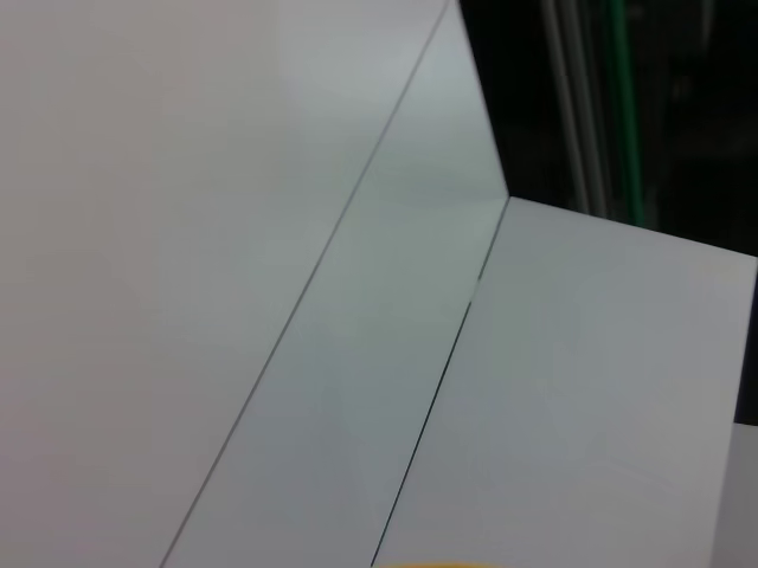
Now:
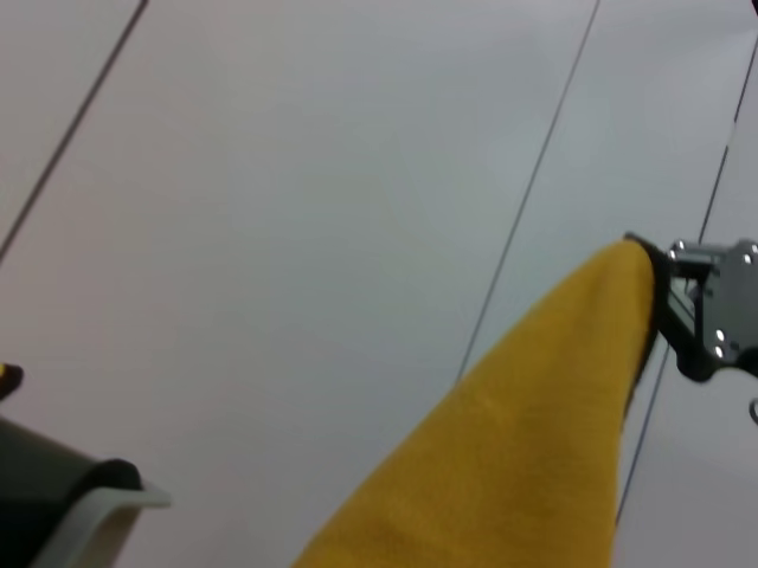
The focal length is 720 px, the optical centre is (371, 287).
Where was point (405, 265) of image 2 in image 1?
[120, 432]
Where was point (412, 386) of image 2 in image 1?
out of view
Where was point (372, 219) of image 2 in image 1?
[86, 379]
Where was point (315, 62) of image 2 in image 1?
[41, 196]
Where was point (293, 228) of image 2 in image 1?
out of view
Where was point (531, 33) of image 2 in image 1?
[300, 190]
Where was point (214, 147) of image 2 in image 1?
out of view
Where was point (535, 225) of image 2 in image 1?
[279, 383]
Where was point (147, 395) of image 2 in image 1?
out of view
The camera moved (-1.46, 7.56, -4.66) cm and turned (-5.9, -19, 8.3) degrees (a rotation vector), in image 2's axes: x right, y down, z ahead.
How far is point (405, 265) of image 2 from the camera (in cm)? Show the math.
In image 1: (120, 432)
Lens distortion: small
Corrected for the turn = (120, 432) rotated by (5.9, 19, -8.3) degrees = (386, 366)
Parallax in y = 366 - 265 = 101 px
Pixels from centre = 366 - 287 = 79 px
Depth = (focal length * move down - pixels from centre * move ahead) / parallax = (720 * 7.56 - 79 * (-4.66)) / 101 = (5443.2 - (-368.14)) / 101 = 5811.34 / 101 = 57.5 cm
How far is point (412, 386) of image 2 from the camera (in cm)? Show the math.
In image 1: out of view, so can't triangulate
Depth by eye ~ 60.4 cm
